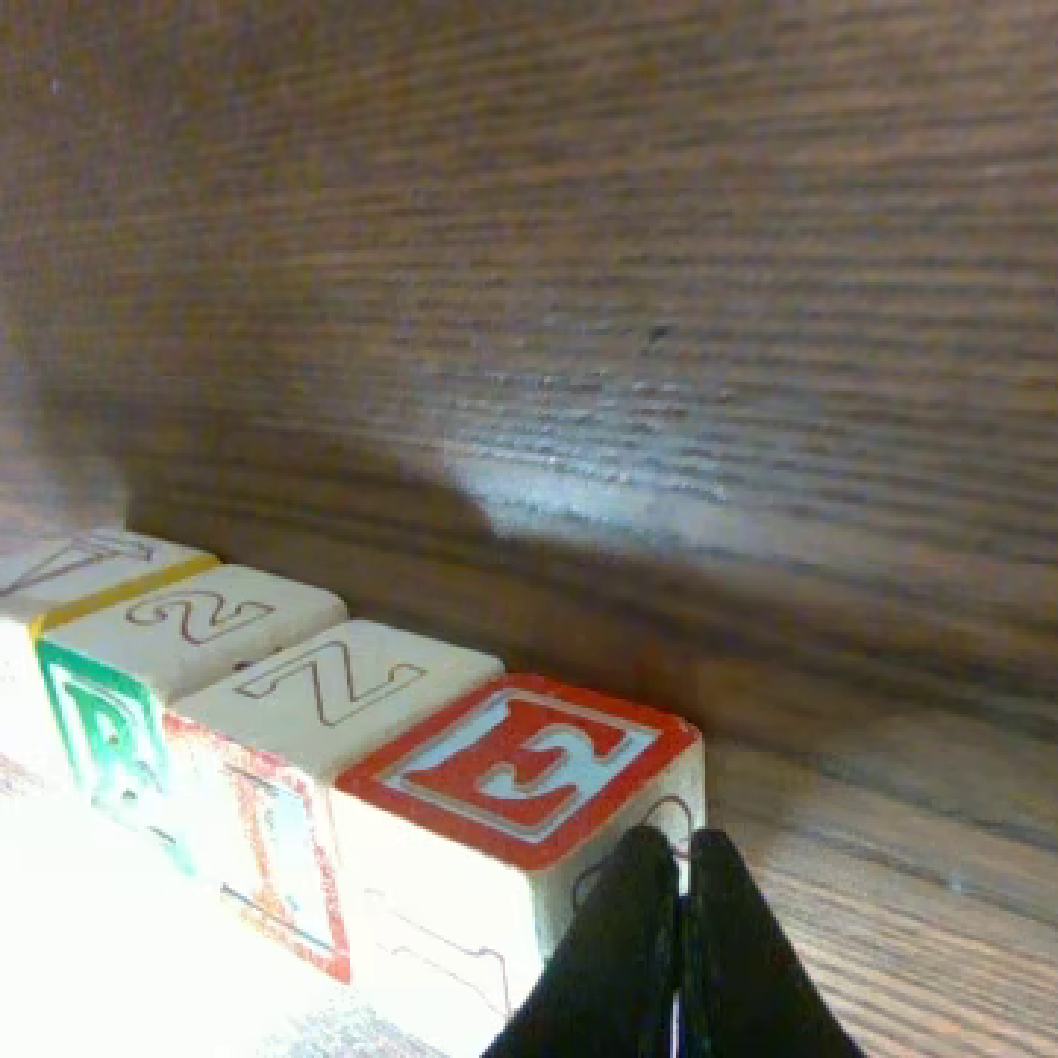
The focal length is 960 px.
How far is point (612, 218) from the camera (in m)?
0.10
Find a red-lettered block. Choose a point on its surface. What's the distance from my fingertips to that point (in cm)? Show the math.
Where the fingertips would meet: pixel (668, 876), depth ≈ 9.5 cm
Red-lettered block: pixel (486, 806), depth ≈ 9.6 cm
Ahead = object depth − fingertip depth = 9.6 − 9.5 = 0.1 cm
Right of the fingertips ≈ -1.8 cm
Down from the fingertips ≈ -0.7 cm
Straight-line distance = √(ahead² + right² + down²) = √(0.1² + (-1.8)² + (-0.7)²) = 1.9 cm
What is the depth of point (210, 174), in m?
0.13
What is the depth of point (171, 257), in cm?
13.8
